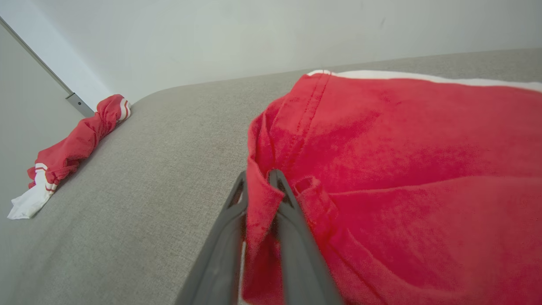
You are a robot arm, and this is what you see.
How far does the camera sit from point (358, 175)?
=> Approx. 12.1 centimeters
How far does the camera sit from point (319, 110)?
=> Approx. 13.3 centimeters
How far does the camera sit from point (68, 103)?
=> Approx. 89.0 centimeters
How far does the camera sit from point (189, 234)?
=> Approx. 16.4 centimeters
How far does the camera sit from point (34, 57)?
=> Approx. 79.4 centimeters
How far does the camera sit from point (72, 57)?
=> Approx. 90.1 centimeters
